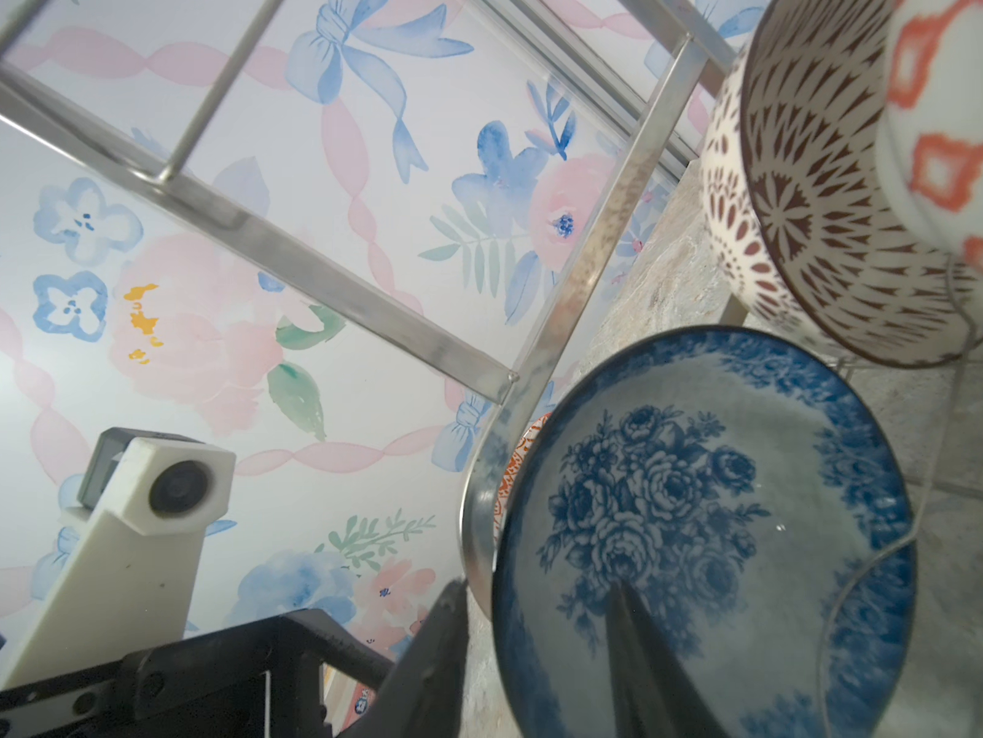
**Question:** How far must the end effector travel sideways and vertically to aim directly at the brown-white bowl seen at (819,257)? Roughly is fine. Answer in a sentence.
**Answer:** Lining up the fingers on the brown-white bowl seen at (819,257) means moving them 114mm to the right and 51mm up.

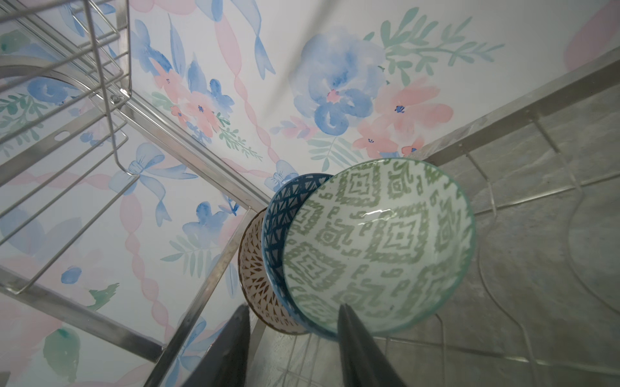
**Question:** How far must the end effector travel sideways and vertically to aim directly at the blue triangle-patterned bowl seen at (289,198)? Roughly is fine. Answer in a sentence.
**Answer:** Lining up the fingers on the blue triangle-patterned bowl seen at (289,198) means moving them 2mm to the left and 2mm up.

